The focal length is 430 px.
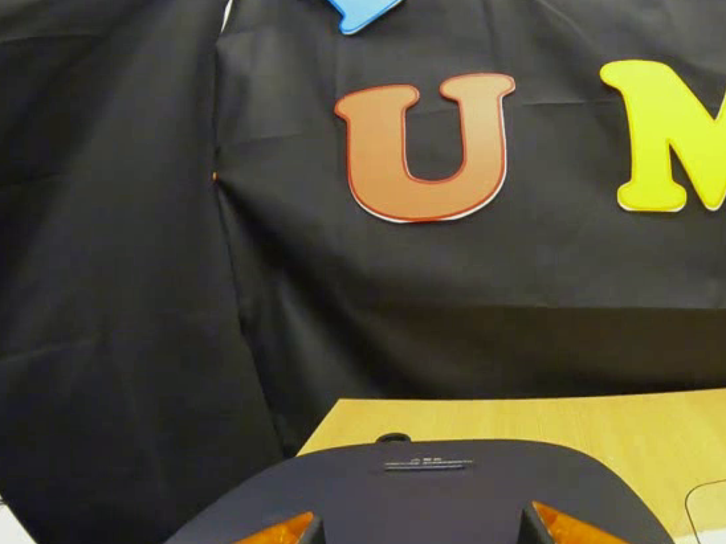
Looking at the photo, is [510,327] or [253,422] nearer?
[510,327]

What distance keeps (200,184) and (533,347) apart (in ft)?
2.340

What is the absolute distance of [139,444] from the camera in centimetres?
67.3

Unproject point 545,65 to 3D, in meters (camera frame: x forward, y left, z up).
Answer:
(0.568, -0.271, 0.400)

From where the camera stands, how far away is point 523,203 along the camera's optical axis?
1.984 ft

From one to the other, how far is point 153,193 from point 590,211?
0.759 metres

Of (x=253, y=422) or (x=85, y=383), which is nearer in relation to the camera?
(x=85, y=383)

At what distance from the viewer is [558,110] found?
1.866 feet

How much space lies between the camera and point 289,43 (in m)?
0.763

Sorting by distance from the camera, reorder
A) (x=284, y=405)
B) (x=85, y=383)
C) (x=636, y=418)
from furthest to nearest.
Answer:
1. (x=284, y=405)
2. (x=85, y=383)
3. (x=636, y=418)

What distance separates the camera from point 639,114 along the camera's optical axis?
19.66 inches

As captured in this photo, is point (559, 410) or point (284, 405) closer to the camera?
point (559, 410)

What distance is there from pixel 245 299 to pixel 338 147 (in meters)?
0.373

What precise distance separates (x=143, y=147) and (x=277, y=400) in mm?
645

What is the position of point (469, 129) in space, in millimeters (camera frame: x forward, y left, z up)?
(631, -160, 268)

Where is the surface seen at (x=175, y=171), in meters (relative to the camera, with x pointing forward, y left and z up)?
(0.760, 0.373, 0.238)

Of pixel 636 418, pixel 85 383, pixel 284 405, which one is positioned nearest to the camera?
pixel 636 418

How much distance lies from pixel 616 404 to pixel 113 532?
1006mm

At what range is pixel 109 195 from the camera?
0.675 metres

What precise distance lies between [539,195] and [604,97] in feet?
0.717

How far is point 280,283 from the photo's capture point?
0.797 metres

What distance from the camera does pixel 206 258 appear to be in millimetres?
799

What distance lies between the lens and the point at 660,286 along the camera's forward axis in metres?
0.524
